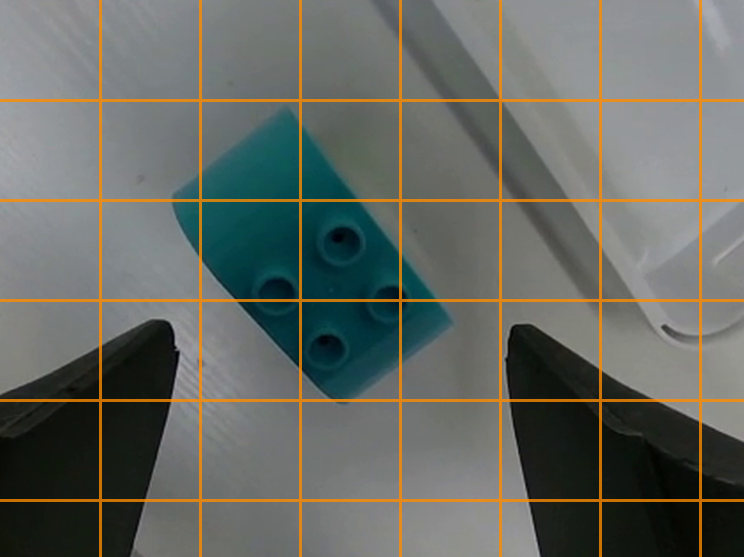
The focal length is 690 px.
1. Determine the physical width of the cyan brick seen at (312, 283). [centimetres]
3.1 cm
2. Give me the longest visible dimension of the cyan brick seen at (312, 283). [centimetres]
5.8 cm
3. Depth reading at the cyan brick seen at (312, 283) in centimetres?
13.7 cm
